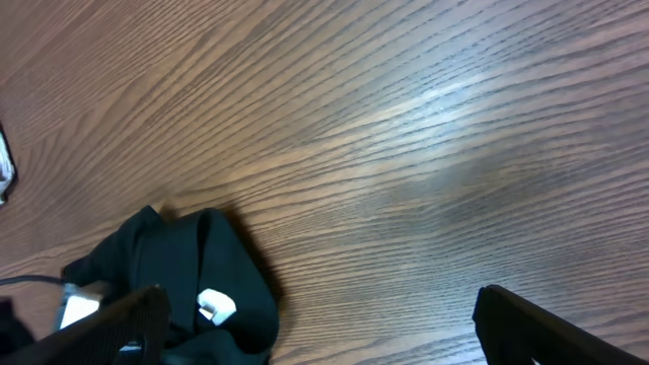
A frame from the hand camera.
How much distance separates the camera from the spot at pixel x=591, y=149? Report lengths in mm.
Approximately 189 millimeters.

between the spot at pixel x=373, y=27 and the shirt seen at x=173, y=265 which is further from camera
The shirt seen at x=173, y=265.

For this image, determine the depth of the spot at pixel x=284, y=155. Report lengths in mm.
Approximately 266 millimeters.

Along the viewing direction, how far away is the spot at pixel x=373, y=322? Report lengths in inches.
Approximately 10.0 inches.

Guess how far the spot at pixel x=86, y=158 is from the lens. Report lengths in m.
Approximately 0.361 meters.

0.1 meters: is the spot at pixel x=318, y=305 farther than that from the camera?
Yep.

